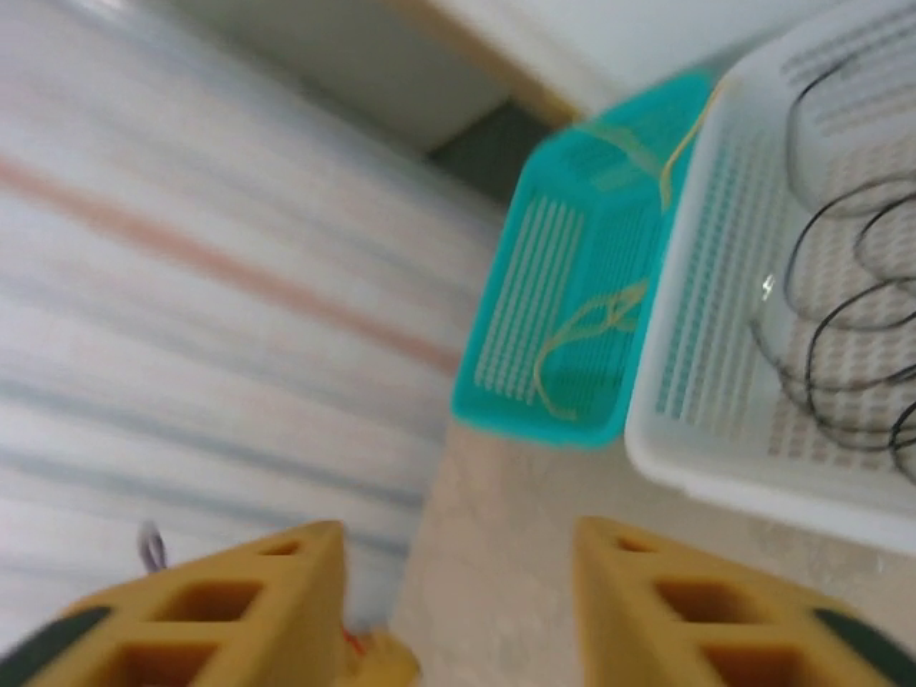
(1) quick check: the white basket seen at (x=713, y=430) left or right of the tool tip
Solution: Right, as far as I can tell.
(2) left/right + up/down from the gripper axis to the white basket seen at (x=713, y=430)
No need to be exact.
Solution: Move 0.19 m to the right and 0.18 m down.
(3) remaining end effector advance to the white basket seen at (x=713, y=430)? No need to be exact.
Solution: Something like 0.28 m.
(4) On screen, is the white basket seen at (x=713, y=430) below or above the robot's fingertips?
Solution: In the image, the white basket seen at (x=713, y=430) is above the robot's fingertips.
